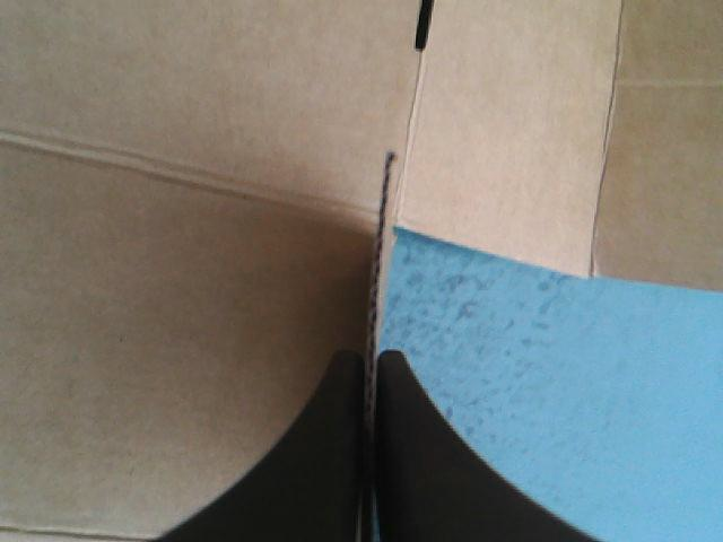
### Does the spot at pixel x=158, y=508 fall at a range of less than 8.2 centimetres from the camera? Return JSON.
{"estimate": false}

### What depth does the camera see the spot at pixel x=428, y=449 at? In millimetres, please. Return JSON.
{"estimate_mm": 81}

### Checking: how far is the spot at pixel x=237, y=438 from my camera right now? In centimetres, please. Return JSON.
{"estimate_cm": 21.6}

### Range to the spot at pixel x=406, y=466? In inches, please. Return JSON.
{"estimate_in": 3.0}

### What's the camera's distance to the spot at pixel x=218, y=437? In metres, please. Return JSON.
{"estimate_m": 0.212}

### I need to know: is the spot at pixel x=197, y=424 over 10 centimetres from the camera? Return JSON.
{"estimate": true}

